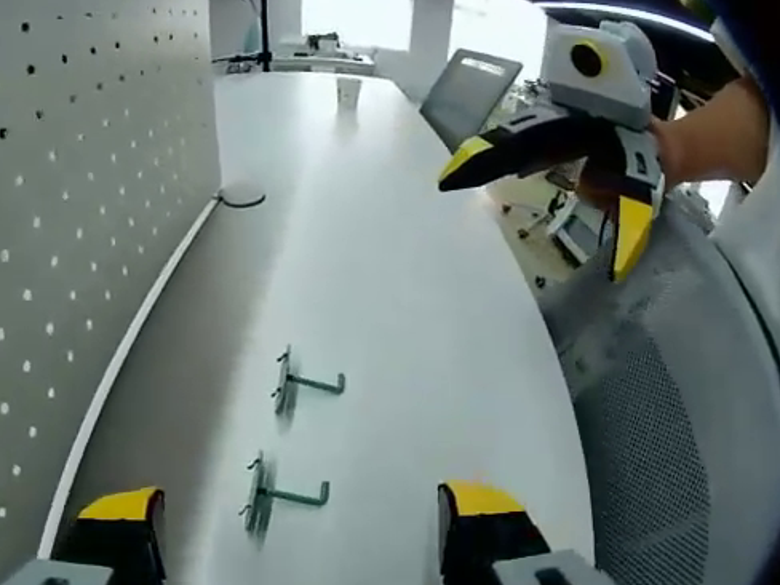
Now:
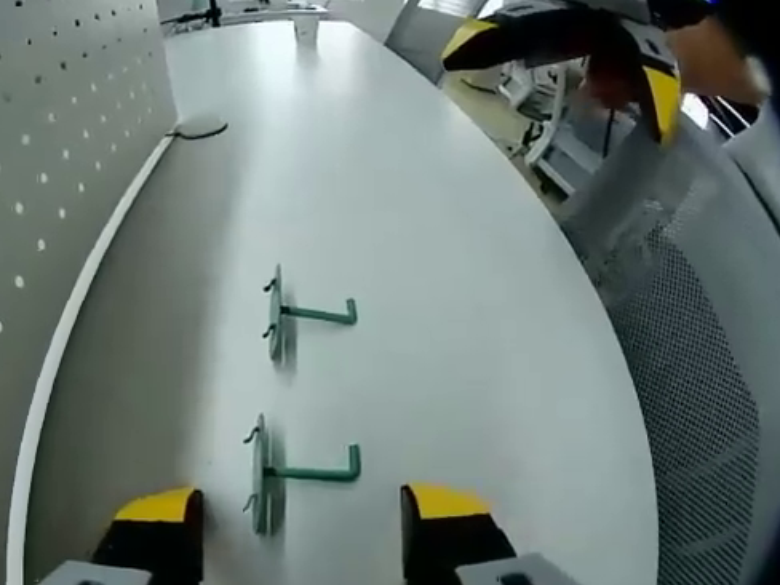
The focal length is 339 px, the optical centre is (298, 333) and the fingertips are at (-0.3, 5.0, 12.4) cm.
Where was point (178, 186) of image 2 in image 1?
[215, 258]
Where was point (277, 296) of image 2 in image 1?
[285, 366]
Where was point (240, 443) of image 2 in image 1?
[245, 469]
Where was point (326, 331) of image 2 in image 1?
[320, 397]
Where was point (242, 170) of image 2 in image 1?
[273, 247]
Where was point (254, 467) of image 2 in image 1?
[251, 486]
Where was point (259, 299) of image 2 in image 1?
[272, 367]
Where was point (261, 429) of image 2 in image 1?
[260, 460]
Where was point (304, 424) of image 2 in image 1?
[293, 462]
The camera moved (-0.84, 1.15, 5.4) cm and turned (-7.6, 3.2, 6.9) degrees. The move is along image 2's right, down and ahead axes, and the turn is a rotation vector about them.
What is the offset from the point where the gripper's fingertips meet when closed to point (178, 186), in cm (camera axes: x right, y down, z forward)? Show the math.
In image 1: (215, 258)
Lens distortion: too large to triangulate
Depth by eye ~ 23.7 cm
Right of the camera ~ -9.5 cm
Down from the camera ~ -11.6 cm
From the fingertips = (right, down, depth) - fingertips = (-9.5, -11.6, 23.7) - (-0.3, 5.0, 12.4) = (-9.2, -16.6, 11.3) cm
If I closed now, would that point be between the fingertips? no
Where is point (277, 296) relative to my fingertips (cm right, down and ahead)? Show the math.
In image 1: (285, 366)
Lens distortion: small
With the camera's turn undone = (285, 366) rotated by (7.6, -3.2, -6.9) degrees = (267, 324)
Parallax in y = 324 - 296 = 28 px
Pixels from centre = 324 - 333 = -9 px
Depth = (focal length * move down - pixels from centre * move ahead) / parallax = (339 * 1.15 - (-9) * 5.4) / 28 = (389.85 - (-48.6)) / 28 = 438.45 / 28 = 15.7 cm
Right of the camera = (x - centre x) * depth / focal length = (277 - 298) * 15.7 / 339 = -1.0 cm
Down from the camera = (y - centre y) * depth / focal length = (296 - 333) * 15.7 / 339 = -1.7 cm
From the fingertips = (right, down, depth) - fingertips = (-1.0, -1.7, 15.7) - (-0.3, 5.0, 12.4) = (-0.7, -6.7, 3.3) cm
If I closed now, would that point be between the fingertips? no
